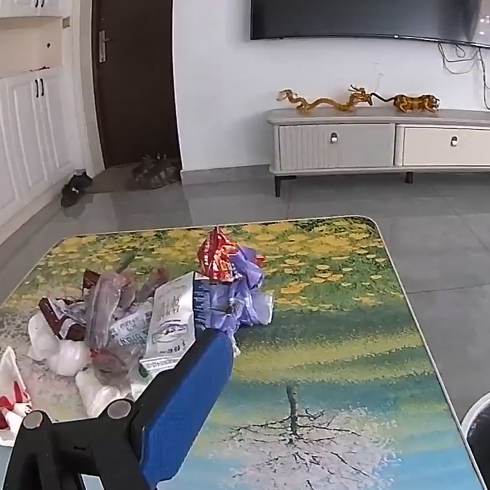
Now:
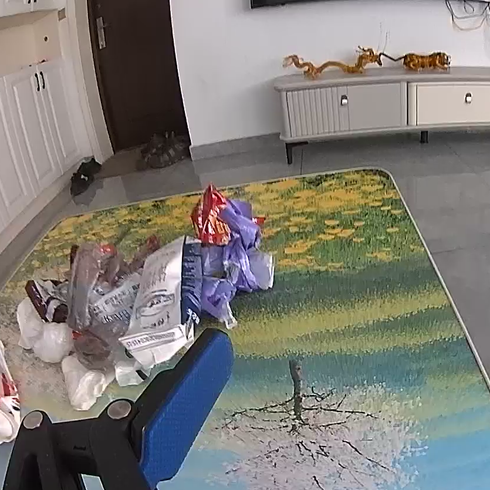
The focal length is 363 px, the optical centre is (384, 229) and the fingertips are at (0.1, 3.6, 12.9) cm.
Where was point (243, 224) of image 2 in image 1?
[251, 269]
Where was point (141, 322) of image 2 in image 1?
[158, 347]
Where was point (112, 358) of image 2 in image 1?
[129, 377]
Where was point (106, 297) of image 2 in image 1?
[121, 321]
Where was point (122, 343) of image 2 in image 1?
[142, 364]
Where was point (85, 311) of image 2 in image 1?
[104, 333]
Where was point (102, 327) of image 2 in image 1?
[120, 348]
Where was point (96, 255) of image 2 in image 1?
[116, 285]
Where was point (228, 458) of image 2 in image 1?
[234, 465]
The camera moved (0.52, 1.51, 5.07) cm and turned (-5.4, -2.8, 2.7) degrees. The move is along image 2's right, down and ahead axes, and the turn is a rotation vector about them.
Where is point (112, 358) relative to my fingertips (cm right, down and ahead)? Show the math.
In image 1: (129, 377)
Lens distortion: too large to triangulate
Estimated depth ≈ 20.0 cm
Right of the camera ≈ -20.3 cm
Down from the camera ≈ 9.6 cm
From the fingertips = (right, down, depth) − fingertips = (-20.3, 9.6, 20.0) − (0.1, 3.6, 12.9) = (-20.4, 6.0, 7.1) cm
Would closing now pinch that exact spot? no
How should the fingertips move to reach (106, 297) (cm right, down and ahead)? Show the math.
In image 1: (121, 321)
Lens distortion: too large to triangulate
Estimated depth ≈ 23.9 cm
Right of the camera ≈ -23.9 cm
Down from the camera ≈ 5.8 cm
From the fingertips = (right, down, depth) − fingertips = (-23.9, 5.8, 23.9) − (0.1, 3.6, 12.9) = (-24.0, 2.2, 11.0) cm
Would closing now pinch that exact spot? no
